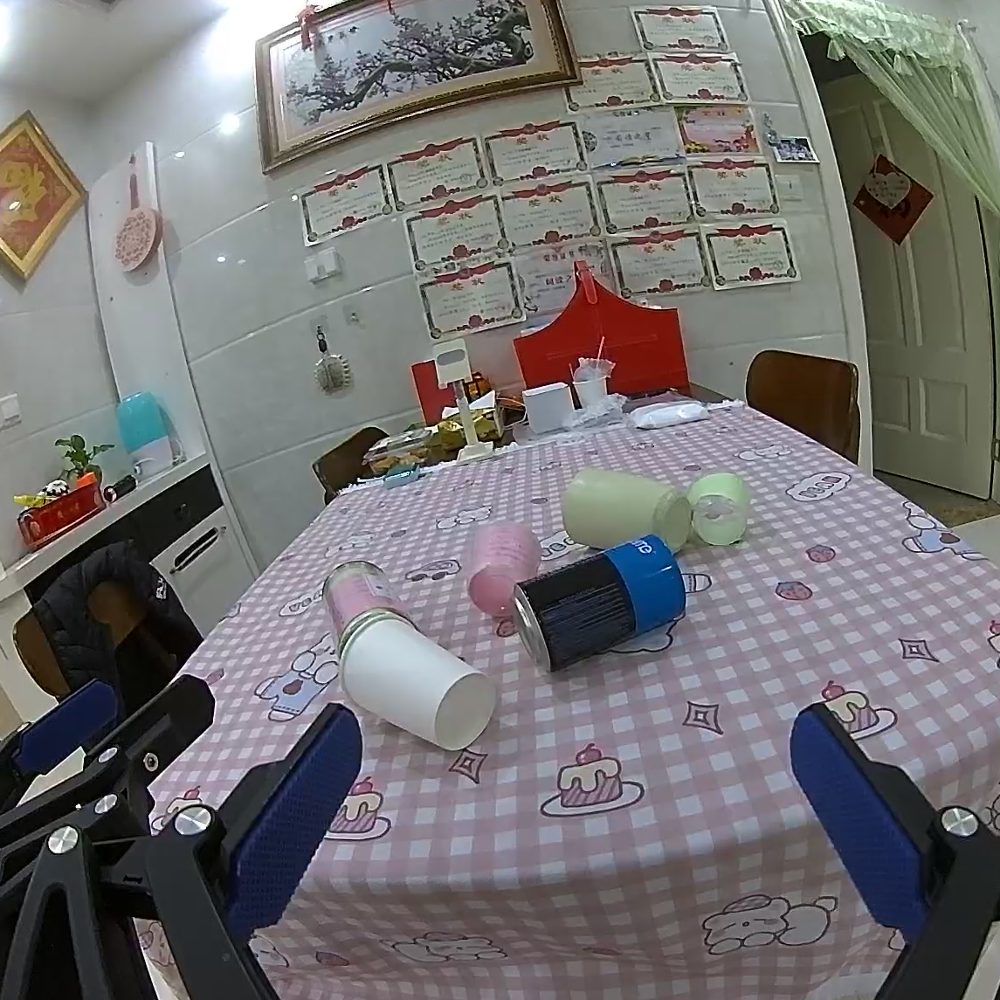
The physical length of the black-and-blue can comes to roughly 119mm.
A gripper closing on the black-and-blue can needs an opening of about 63mm.
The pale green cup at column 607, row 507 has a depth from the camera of 491mm.
